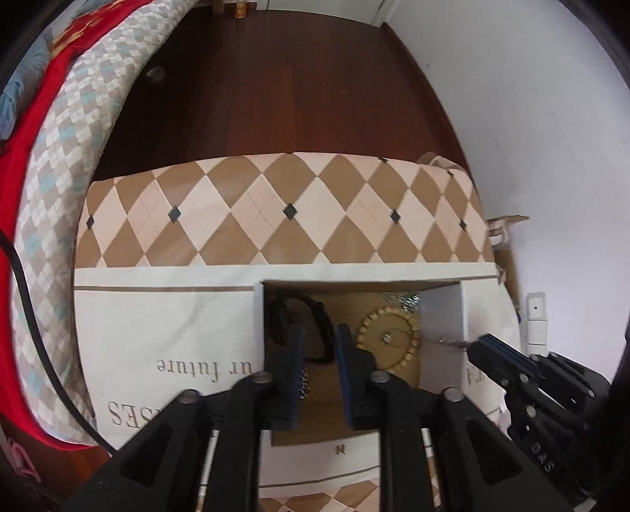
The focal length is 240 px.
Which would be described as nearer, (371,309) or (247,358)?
(247,358)

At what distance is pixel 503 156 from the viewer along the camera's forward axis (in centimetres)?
66.0

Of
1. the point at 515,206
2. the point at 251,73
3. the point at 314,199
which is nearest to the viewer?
the point at 314,199

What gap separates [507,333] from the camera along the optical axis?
1.927 feet

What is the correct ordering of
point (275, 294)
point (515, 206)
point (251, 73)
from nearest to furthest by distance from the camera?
point (275, 294), point (515, 206), point (251, 73)

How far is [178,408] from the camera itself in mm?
56

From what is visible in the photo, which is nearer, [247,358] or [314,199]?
[247,358]

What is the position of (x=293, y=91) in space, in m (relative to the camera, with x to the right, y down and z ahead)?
(-0.096, -0.720, 0.802)

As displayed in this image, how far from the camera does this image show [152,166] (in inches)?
24.86

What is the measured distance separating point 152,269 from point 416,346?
0.29 m

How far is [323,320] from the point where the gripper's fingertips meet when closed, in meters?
0.09

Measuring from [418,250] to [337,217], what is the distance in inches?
4.17

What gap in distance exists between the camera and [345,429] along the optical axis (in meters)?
0.16

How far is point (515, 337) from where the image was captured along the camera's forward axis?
585 mm

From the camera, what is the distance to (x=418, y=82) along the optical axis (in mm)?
1009

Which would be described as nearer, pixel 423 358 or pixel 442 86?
pixel 423 358

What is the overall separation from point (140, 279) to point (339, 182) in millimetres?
236

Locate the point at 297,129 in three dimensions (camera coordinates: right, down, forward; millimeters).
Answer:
(-69, -497, 774)

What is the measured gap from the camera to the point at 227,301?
21.2 centimetres

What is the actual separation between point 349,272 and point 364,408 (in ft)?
0.59

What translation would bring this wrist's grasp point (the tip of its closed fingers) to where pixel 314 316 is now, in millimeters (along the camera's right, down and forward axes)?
(-2, 11, 92)

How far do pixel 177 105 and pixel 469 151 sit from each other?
49.14 inches

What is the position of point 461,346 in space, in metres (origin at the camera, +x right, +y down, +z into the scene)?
(0.133, 0.073, 0.186)

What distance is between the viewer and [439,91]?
0.90 m

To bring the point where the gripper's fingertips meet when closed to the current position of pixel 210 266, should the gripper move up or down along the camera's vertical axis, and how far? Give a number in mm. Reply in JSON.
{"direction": "up", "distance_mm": 35}

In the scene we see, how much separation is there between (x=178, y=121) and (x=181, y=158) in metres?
0.19

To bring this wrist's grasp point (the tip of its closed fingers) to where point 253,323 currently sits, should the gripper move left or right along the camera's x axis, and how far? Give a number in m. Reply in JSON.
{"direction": "left", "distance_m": 0.058}
